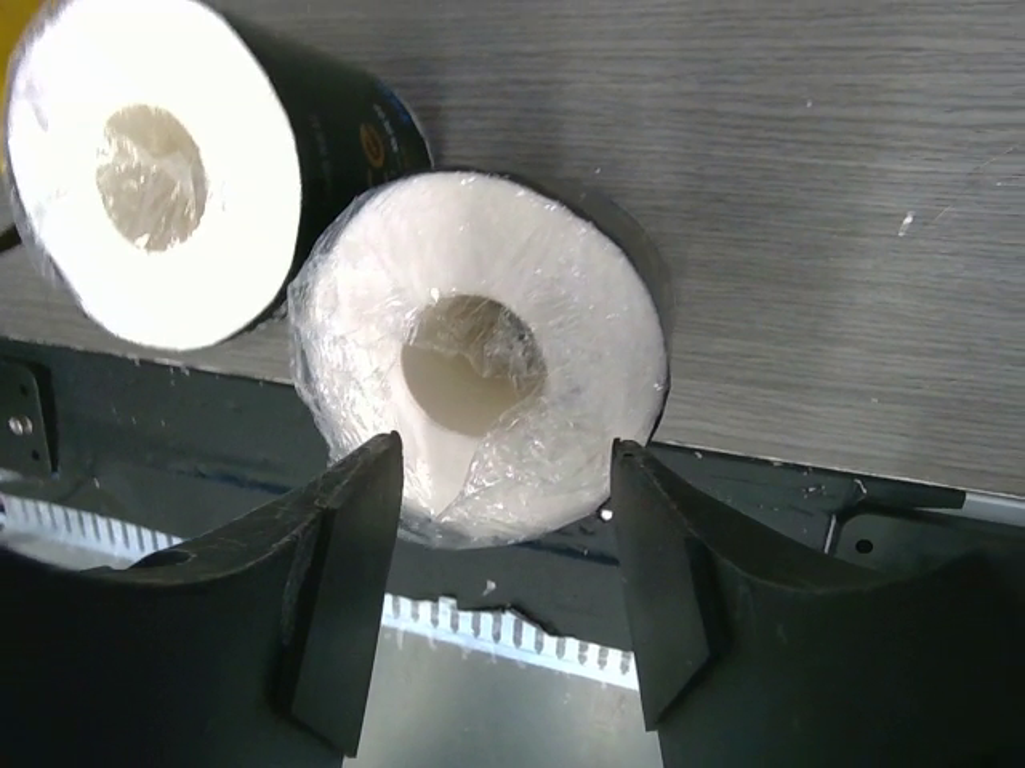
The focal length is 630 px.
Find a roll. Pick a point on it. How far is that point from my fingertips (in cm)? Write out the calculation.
Where the fingertips would meet: pixel (503, 459), depth ~ 14.9 cm
Roll: pixel (478, 319), depth ~ 16.3 cm
Ahead = object depth - fingertip depth = 16.3 - 14.9 = 1.4 cm
Right of the fingertips ~ -0.7 cm
Down from the fingertips ~ -3.5 cm
Distance = sqrt(ahead**2 + right**2 + down**2) = sqrt(1.4**2 + (-0.7)**2 + (-3.5)**2) = 3.8 cm
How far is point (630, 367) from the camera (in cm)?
15.3
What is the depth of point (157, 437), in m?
0.341
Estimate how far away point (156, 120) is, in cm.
17.2
